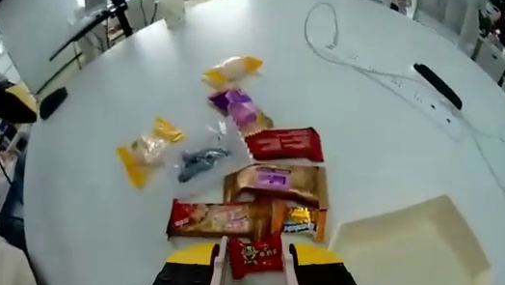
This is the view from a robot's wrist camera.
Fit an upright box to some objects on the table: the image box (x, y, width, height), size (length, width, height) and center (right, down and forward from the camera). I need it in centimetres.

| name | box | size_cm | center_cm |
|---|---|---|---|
| brown snack bar | [224, 163, 105, 47] | [8.4, 3.4, 1.8] | [1.9, 3.6, 16.1] |
| clear plastic snack packet | [173, 118, 80, 81] | [7.3, 5.1, 2.1] | [-4.2, 1.5, 18.1] |
| clear plastic snack packet | [117, 117, 68, 71] | [7.3, 4.7, 1.8] | [-10.7, 0.6, 19.5] |
| purple snack packet | [209, 88, 64, 48] | [7.5, 3.1, 2.2] | [-1.4, -3.2, 21.2] |

